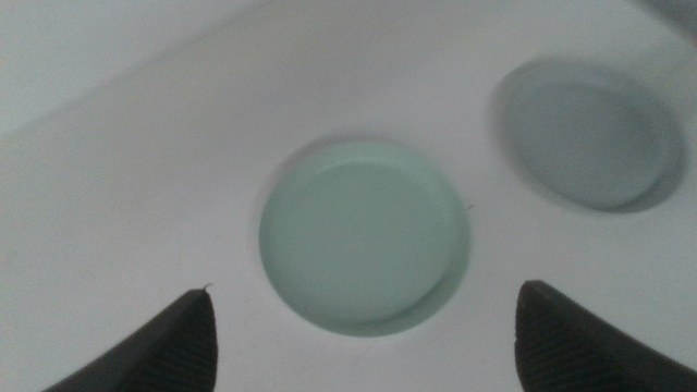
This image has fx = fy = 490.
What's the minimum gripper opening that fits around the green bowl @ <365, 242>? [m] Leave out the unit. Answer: 0.189
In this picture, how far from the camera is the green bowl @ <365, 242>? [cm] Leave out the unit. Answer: 44.8
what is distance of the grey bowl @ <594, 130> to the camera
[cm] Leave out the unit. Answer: 52.3
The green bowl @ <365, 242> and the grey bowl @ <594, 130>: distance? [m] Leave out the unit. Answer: 0.278
